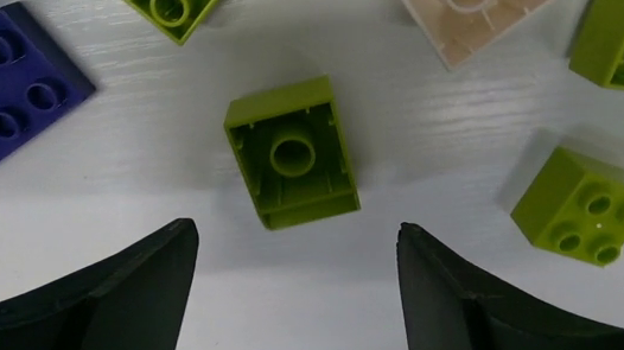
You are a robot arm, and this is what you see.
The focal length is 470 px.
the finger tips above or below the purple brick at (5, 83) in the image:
below
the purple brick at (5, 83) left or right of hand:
left
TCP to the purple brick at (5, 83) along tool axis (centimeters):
2.3
